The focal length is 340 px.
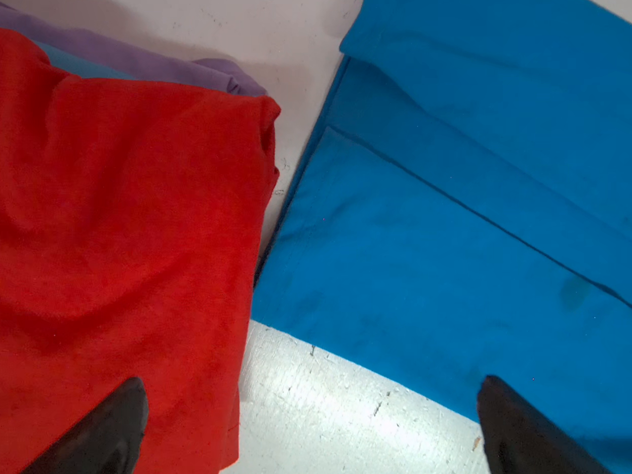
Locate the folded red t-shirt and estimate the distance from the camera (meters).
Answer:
(33,222), 0.138 meters

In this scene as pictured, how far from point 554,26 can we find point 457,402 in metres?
0.230

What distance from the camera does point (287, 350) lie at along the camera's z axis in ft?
0.726

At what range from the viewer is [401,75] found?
200 mm

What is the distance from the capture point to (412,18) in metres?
0.197

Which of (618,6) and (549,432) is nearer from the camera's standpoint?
(549,432)

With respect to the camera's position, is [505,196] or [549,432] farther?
[505,196]

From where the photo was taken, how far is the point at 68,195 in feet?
0.460

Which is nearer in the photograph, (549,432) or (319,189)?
(549,432)

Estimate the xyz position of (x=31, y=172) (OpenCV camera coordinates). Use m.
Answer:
(-0.117, -0.025, 0.136)

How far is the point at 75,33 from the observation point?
0.589 feet

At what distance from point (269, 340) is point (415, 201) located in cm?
12.2

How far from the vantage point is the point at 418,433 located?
233 mm

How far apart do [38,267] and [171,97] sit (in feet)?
0.290

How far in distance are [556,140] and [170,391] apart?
25.4 centimetres

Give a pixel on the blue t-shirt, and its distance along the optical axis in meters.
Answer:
[532,196], 0.215 meters

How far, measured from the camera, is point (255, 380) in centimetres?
22.2

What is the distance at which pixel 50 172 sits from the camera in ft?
0.451

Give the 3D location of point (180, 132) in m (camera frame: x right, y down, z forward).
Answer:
(-0.062, -0.045, 0.151)
